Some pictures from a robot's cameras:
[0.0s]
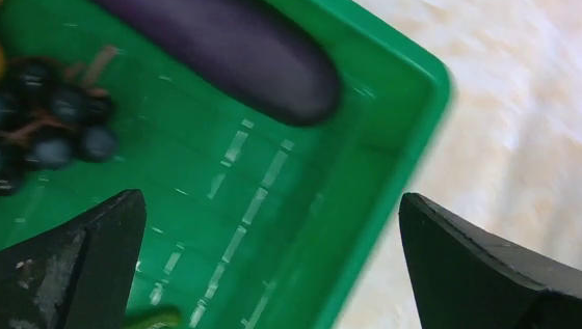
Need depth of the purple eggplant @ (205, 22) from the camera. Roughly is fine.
Around 208 millimetres.
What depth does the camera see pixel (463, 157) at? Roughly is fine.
The depth is 304 millimetres.
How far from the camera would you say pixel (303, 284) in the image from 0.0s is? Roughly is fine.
Its depth is about 247 millimetres.
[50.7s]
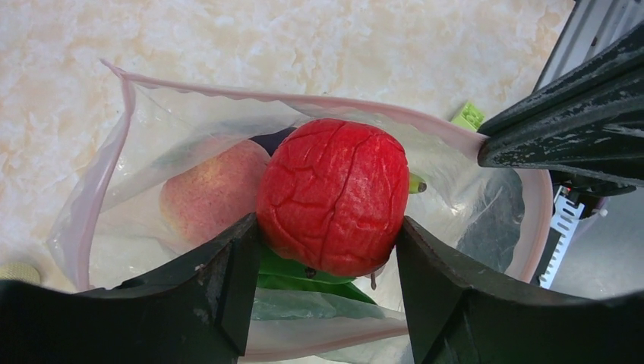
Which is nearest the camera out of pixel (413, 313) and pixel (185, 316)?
The nearer one is pixel (185, 316).
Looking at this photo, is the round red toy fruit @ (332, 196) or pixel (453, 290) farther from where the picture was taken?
The round red toy fruit @ (332, 196) is further away.
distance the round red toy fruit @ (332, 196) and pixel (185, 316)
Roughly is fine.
My estimate is 62 millimetres.
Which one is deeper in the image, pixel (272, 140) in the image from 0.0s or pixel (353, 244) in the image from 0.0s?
Pixel (272, 140) in the image from 0.0s, by depth.
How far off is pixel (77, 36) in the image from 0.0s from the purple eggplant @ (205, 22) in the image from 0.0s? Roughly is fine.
That's roughly 76 millimetres.
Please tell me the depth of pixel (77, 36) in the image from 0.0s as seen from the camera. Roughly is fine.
Estimated at 230 millimetres.
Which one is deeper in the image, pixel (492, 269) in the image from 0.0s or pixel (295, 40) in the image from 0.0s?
Pixel (295, 40) in the image from 0.0s, it's more distant.
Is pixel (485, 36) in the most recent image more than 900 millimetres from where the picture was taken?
no
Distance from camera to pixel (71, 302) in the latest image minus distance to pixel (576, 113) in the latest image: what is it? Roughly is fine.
-56 millimetres.
